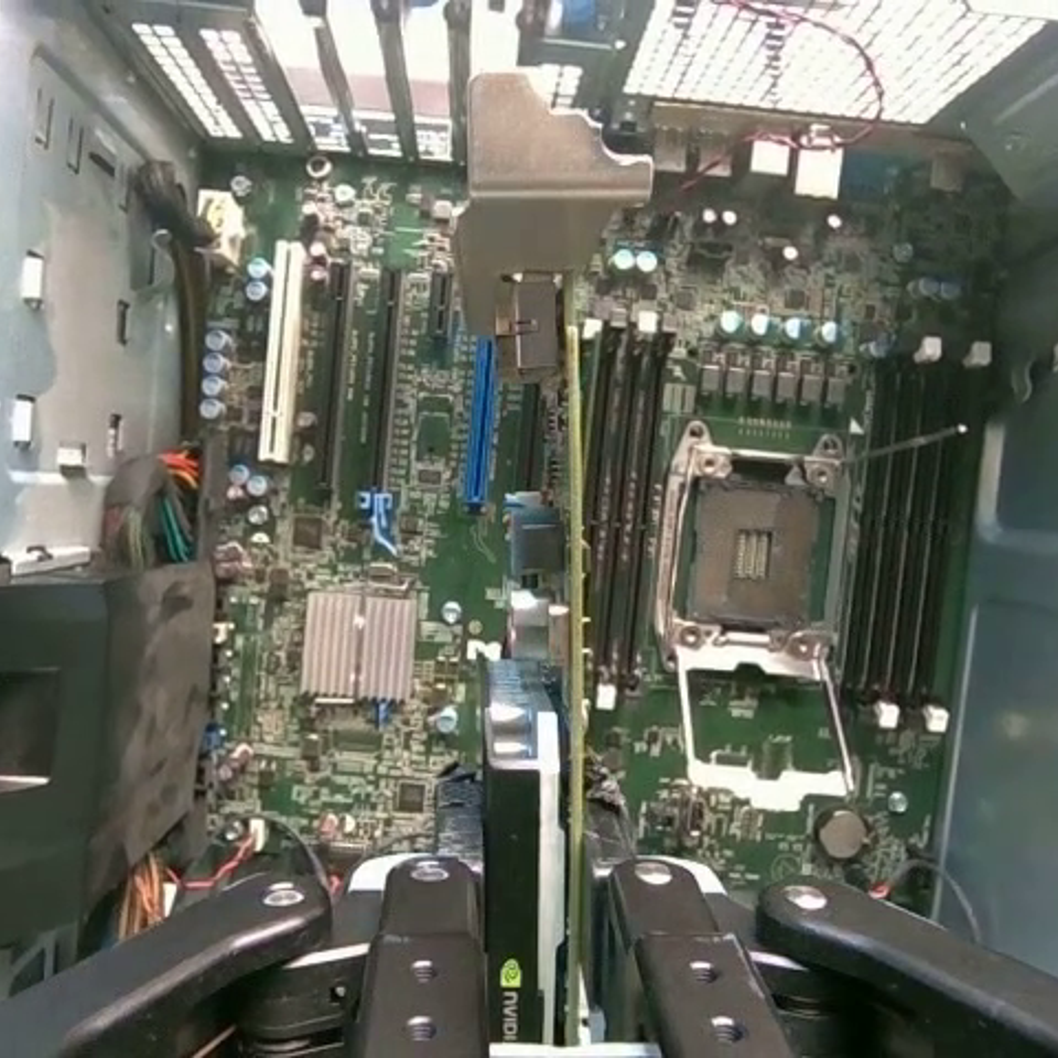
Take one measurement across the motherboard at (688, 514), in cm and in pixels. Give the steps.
Real size ≈ 30.2 cm
Opposite edges: (229, 491), (964, 528)
Apparent size = √((964 − 229)² + (528 − 491)²) = 736 px
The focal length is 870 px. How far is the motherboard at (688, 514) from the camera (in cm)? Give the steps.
Depth = focal length × real size ÷ apparent size = 870 × 30.2 ÷ 736 = 35.7 cm
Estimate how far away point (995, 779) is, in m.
0.33
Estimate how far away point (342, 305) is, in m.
0.35
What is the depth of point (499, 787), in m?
0.12
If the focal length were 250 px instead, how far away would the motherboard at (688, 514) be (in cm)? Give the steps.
Depth = focal length × real size ÷ apparent size = 250 × 30.2 ÷ 736 = 10.3 cm
